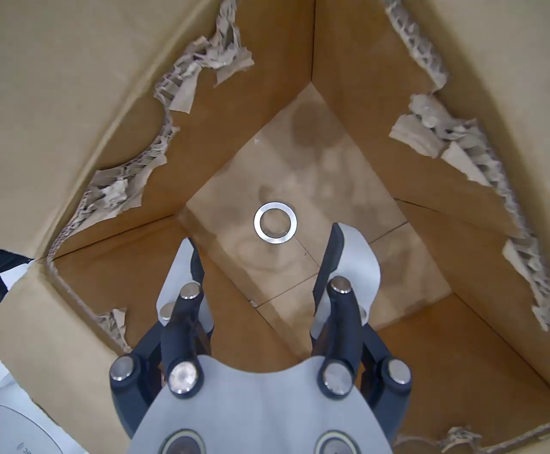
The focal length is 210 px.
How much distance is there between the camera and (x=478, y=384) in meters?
0.155

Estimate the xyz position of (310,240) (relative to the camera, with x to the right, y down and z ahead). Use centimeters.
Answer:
(5.0, 1.9, 26.1)

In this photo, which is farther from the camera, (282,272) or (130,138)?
(282,272)

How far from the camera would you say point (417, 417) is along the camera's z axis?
0.166 meters

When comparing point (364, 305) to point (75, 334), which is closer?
point (364, 305)

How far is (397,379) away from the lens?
0.069 meters

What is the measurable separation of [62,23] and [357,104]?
0.173 metres

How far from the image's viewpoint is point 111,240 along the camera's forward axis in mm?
183

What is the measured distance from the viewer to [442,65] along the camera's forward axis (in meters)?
0.074

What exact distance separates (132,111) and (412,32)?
0.125 metres

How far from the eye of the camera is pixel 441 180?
121 mm

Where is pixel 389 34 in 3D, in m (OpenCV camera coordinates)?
(0.052, -0.084, 0.083)

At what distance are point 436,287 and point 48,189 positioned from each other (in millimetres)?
367

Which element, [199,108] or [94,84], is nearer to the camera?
[94,84]

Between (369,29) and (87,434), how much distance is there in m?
0.345

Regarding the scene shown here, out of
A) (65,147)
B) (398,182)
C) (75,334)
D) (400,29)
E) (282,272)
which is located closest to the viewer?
(400,29)

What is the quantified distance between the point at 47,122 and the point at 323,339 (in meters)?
0.150

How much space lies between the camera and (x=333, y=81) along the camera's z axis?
0.165 metres

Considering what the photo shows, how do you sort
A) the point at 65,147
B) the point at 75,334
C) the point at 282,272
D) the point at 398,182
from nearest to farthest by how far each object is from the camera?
the point at 65,147 < the point at 75,334 < the point at 398,182 < the point at 282,272

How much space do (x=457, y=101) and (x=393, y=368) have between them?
0.108m

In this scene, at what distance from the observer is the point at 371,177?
0.751 feet

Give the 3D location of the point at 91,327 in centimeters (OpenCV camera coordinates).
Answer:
(-12.3, 6.9, 13.9)

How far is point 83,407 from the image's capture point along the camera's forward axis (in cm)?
15.3
